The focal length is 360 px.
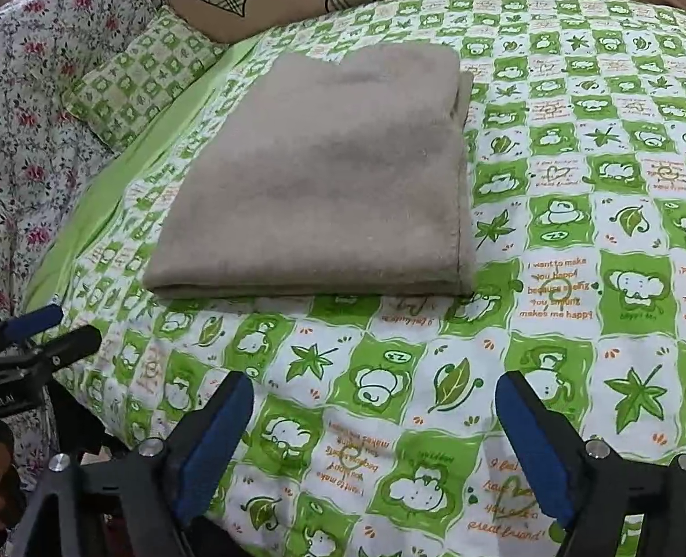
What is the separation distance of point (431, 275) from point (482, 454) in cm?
8.7

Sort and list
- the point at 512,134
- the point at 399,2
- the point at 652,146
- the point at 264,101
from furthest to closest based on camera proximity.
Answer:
1. the point at 399,2
2. the point at 264,101
3. the point at 512,134
4. the point at 652,146

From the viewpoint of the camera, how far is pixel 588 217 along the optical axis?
0.531 ft

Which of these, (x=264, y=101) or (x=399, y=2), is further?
(x=399, y=2)

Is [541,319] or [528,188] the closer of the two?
[541,319]

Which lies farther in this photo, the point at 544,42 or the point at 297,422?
the point at 544,42

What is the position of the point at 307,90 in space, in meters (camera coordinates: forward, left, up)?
(0.285, 0.034, 0.165)

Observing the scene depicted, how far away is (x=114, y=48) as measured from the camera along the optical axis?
0.567 m

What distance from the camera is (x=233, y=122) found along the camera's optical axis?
28.6cm

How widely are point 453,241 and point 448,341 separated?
0.049m

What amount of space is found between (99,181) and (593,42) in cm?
80.0

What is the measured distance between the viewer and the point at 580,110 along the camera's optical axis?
0.224 meters

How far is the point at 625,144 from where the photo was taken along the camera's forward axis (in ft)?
0.593

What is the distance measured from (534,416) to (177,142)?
0.581 m

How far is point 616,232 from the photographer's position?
0.146m

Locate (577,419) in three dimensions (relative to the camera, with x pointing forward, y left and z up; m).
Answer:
(0.108, -0.089, -0.055)

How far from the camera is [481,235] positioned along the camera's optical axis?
0.201m

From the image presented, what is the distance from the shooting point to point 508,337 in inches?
5.87

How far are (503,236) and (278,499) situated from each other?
0.191 m

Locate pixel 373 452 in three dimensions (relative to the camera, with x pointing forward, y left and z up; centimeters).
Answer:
(15.3, -1.3, -8.1)

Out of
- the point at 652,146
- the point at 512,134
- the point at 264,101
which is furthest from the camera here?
the point at 264,101

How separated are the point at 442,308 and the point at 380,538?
12.1 cm

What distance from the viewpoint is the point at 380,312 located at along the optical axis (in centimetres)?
20.0
